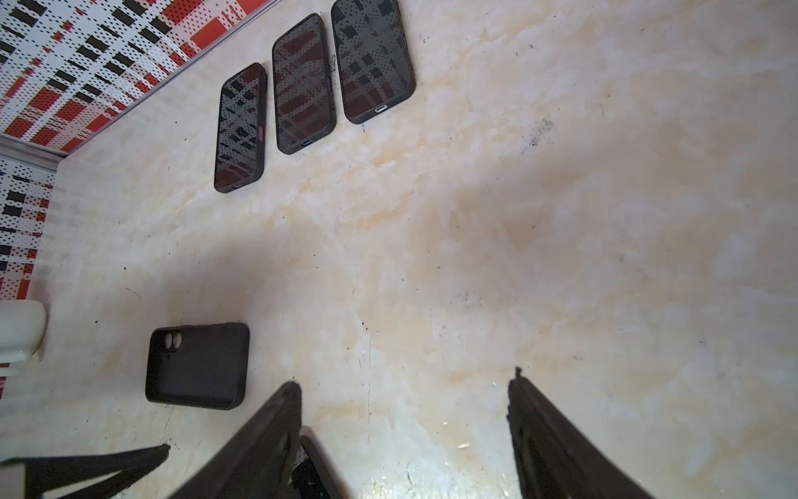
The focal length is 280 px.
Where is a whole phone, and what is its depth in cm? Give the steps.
Location: (242, 102)
Edges: (238, 188), (244, 69)
Span in the image = sqrt((244 - 238)^2 + (188 - 69)^2) = 119 px
Actual span ≈ 15.2 cm
Distance = focal length * actual span / span in the image = 280 * 15.2 / 119 = 35.8 cm
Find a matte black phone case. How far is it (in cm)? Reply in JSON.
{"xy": [195, 375], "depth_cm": 29.4}
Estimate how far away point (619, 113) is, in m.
0.182
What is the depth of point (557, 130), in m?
0.196
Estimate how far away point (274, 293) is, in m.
0.273
